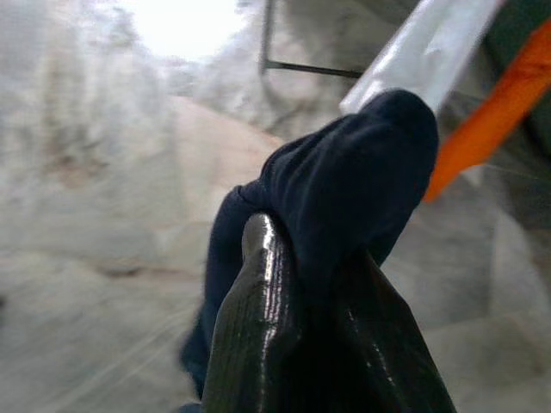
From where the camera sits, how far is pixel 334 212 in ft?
0.21

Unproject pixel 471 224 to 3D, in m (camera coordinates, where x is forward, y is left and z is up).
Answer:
(0.905, -0.511, -0.053)

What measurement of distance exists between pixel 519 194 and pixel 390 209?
3.734ft

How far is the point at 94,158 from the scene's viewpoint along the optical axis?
810 millimetres

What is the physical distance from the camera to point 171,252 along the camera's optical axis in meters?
0.73

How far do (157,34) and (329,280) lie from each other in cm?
118.3

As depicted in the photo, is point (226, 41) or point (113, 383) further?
point (226, 41)

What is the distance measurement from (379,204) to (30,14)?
130.9cm

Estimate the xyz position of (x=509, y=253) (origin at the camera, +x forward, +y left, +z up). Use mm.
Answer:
(892, -603, -126)

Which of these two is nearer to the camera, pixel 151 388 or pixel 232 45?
pixel 151 388

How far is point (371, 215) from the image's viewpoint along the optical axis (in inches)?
2.62

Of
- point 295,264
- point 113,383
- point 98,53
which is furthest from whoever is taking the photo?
point 98,53

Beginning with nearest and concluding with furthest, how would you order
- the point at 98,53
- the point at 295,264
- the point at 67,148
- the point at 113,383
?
the point at 295,264 < the point at 113,383 < the point at 67,148 < the point at 98,53

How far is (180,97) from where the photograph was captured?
3.084 ft

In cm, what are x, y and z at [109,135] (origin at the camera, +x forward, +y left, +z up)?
(84.6, 41.1, 17.1)

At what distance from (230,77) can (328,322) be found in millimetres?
1039

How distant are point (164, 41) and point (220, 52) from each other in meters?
0.17

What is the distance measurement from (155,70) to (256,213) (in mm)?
1021

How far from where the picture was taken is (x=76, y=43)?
0.97 m

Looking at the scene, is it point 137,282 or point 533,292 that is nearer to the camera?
point 137,282

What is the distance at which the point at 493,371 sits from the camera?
2.618 ft

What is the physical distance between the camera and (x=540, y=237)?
3.056 ft

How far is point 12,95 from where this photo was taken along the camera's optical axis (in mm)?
855
